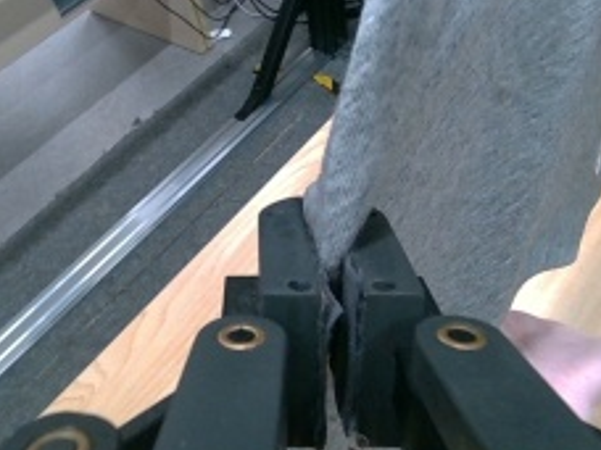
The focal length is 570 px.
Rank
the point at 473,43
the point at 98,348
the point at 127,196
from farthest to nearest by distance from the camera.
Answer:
1. the point at 127,196
2. the point at 98,348
3. the point at 473,43

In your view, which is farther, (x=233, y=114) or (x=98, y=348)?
(x=233, y=114)

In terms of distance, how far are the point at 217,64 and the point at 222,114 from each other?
228mm

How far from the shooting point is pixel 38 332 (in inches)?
46.05

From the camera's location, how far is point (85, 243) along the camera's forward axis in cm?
129.7

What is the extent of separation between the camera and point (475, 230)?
175 mm

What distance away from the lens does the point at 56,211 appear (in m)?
1.37

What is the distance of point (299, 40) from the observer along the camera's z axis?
169.2 centimetres

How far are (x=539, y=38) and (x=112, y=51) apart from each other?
5.999 feet

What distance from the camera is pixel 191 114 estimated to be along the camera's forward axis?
153.2 centimetres

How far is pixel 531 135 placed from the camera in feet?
0.55

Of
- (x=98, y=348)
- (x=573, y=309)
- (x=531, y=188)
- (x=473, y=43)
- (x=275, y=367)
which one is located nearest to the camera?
(x=275, y=367)

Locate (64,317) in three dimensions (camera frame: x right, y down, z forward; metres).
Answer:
(-0.508, 0.199, 1.195)

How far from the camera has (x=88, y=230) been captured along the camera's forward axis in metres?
1.32

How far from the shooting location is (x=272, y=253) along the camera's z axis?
92mm

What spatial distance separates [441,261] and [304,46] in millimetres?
1590

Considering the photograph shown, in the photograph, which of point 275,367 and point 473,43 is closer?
point 275,367

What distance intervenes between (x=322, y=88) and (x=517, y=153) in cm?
142.8

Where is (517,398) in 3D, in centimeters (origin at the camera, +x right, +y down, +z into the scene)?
(2.3, 1.8, 6.2)

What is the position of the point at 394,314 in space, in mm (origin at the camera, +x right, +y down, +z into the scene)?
(13, 12, 81)

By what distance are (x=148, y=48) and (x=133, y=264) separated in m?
0.82

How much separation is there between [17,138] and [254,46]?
0.74 metres

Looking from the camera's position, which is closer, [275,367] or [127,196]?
[275,367]
